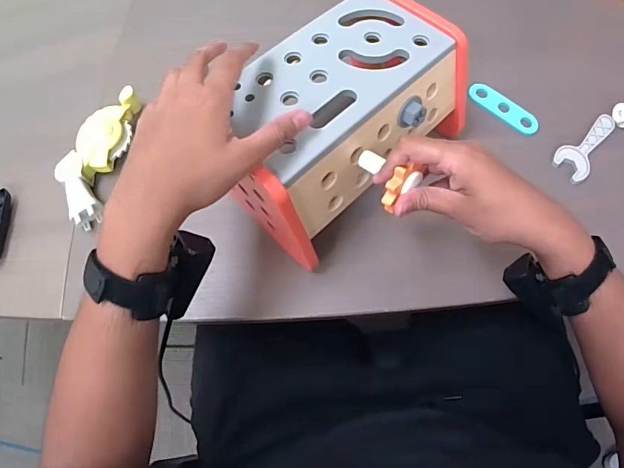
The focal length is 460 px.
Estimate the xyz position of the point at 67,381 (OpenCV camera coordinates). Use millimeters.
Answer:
(-180, 112, 291)

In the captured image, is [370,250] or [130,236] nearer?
[130,236]

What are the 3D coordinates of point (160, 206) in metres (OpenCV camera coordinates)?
(-0.103, -0.018, 0.298)

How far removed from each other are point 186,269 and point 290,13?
0.562m

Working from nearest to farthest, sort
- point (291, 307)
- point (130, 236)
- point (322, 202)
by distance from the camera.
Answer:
point (130, 236) < point (322, 202) < point (291, 307)

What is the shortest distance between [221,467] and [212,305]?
17.8 cm

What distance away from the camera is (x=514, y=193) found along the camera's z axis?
0.317 m

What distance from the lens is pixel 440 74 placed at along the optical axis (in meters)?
0.420

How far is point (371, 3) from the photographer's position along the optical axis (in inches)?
16.60

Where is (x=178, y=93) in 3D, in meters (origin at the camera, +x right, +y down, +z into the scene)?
(-0.102, -0.107, 0.327)

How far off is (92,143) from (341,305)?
1.230 feet

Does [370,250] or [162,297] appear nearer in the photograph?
[162,297]

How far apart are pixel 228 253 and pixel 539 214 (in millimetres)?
326

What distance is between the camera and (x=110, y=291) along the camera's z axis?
0.291 m

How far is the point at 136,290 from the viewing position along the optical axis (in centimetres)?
29.7

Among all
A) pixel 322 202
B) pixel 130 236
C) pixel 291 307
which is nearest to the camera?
pixel 130 236

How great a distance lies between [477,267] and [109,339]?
1.203 ft

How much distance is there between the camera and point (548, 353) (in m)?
0.490

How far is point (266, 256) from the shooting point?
0.503m

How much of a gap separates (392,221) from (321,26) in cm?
22.1

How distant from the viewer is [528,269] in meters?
0.377

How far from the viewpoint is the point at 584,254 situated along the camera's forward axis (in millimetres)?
309
